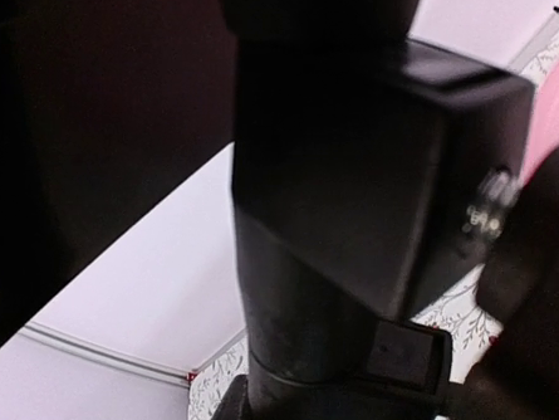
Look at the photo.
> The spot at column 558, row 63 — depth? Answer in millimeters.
270 mm.
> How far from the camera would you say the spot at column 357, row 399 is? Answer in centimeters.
6.3 cm.
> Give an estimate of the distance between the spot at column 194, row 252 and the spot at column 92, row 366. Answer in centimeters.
42.2 cm.
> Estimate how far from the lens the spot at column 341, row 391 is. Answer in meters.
0.063 m.
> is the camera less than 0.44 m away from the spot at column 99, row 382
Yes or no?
No.
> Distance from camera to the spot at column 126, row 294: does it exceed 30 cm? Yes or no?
Yes.
